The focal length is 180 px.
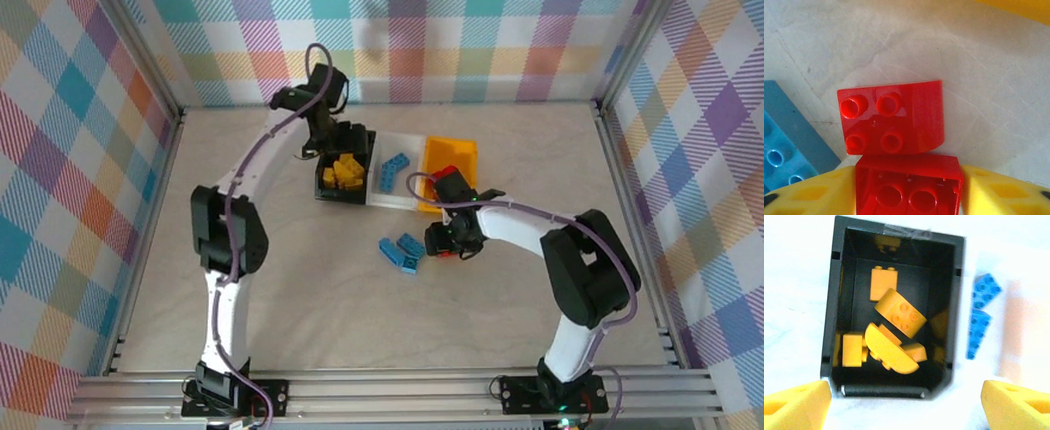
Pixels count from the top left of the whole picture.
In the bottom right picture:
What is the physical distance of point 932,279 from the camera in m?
0.225

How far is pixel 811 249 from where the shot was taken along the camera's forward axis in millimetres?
218

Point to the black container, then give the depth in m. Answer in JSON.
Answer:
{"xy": [831, 304], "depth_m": 0.149}

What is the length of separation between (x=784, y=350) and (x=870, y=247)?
0.539ft

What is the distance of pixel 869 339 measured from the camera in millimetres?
168

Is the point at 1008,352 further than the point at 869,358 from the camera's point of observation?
Yes

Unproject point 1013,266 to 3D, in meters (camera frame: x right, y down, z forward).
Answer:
(0.143, -0.074, 0.228)

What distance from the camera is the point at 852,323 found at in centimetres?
22.6

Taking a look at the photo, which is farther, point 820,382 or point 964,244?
point 964,244

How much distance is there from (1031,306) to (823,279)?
264 millimetres

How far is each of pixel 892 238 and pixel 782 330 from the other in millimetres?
175

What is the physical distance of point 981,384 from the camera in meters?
0.260

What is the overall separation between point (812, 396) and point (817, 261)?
0.634 feet

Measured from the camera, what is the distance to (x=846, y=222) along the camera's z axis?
149 millimetres

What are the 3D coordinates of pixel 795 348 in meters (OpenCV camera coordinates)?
(-0.137, 0.032, 0.219)

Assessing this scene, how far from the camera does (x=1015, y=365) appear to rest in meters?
0.236

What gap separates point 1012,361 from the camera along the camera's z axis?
0.800ft

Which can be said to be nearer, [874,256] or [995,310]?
[874,256]
